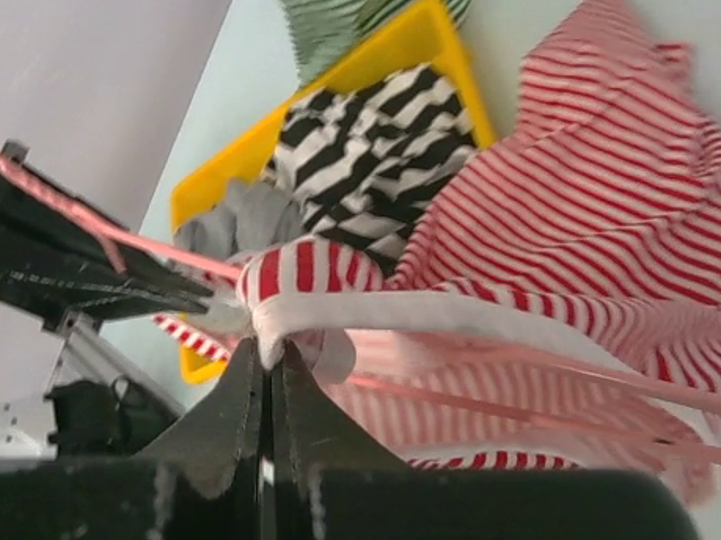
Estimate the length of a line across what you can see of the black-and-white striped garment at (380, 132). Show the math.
Real size ≈ 18.0 cm
Edges: (312, 231), (427, 66)
Size in pixels = sqrt((427 - 312)^2 + (231 - 66)^2) = 201 px
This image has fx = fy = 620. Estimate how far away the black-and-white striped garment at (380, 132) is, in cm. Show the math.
Depth = focal length * real size / size in pixels = 620 * 18.0 / 201 = 55.5 cm
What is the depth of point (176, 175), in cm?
85.4
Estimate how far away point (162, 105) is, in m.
0.917
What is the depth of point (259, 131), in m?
0.659
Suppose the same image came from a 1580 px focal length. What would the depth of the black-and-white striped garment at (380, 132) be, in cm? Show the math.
Depth = focal length * real size / size in pixels = 1580 * 18.0 / 201 = 141.5 cm
